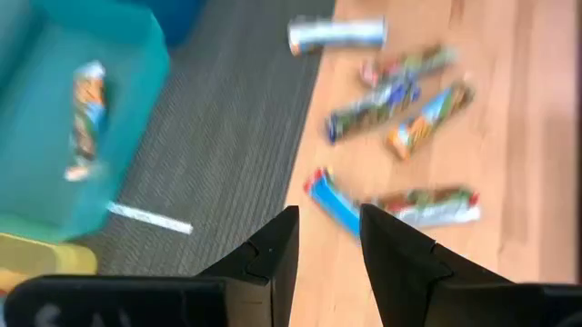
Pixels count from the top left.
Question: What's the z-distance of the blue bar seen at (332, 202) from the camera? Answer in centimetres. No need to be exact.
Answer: 32 centimetres

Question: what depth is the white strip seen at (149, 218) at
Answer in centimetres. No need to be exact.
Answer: 33 centimetres

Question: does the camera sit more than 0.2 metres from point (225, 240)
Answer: Yes

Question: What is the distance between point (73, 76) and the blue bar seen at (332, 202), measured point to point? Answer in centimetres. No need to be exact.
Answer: 35 centimetres

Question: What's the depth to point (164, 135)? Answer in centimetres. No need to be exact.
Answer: 35 centimetres

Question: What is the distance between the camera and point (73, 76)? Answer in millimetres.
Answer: 364 millimetres

